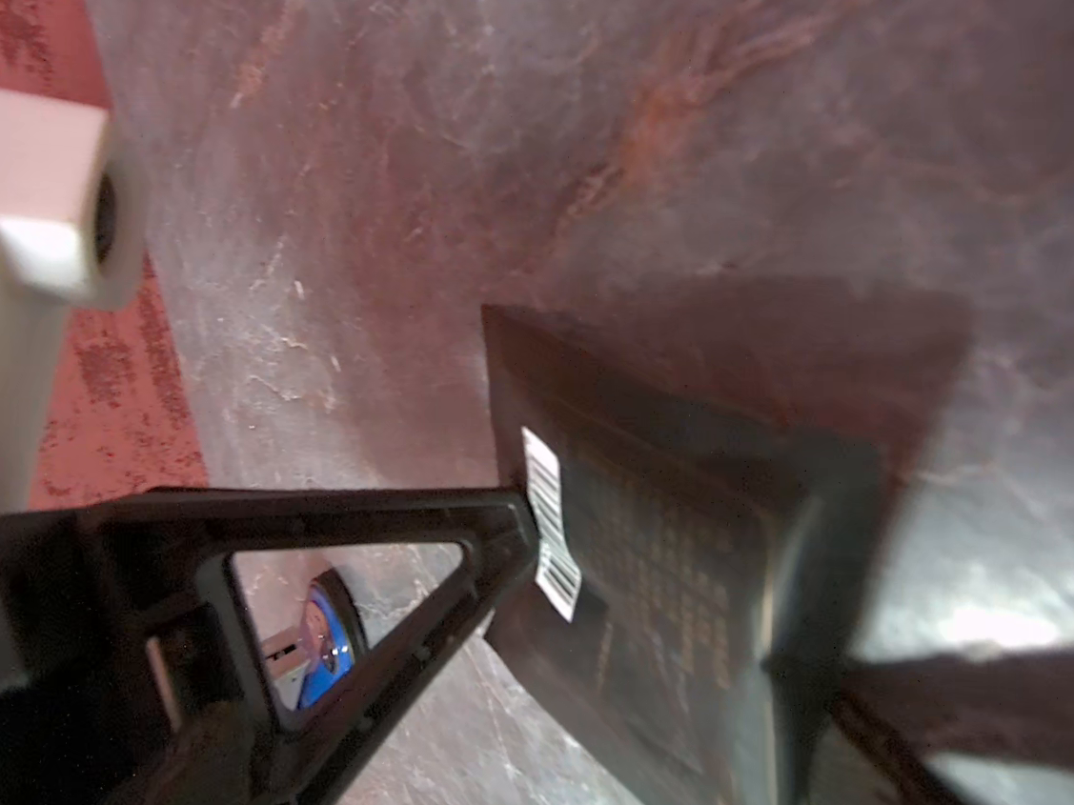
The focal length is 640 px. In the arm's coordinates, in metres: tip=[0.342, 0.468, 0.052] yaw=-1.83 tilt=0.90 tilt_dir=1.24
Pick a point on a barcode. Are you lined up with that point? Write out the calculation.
Barcode: at (557, 573)
Spot straight below the gripper: (678, 626)
Gap right in the picture: about -0.027 m
Gap up in the picture: about -0.004 m
Picture right, in the arm's axes = (cos(yaw), sin(yaw)) = (cos(-1.83), sin(-1.83)) = (-0.256, -0.967)
Picture up, in the arm's axes = (-sin(yaw), cos(yaw)) = (0.967, -0.256)
Move = gap right * picture right + gap up * picture up = -0.027 * (-0.256, -0.967) + (-0.004) * (0.967, -0.256) = (0.003, 0.027) m
Target = tip + move = (0.342, 0.468) + (0.003, 0.027) = (0.345, 0.495) m
Length of the move = sqrt(0.003^2 + 0.027^2) = 0.027 m
Lined up (within 0.02 m)? 0.027 >= 0.02, so no
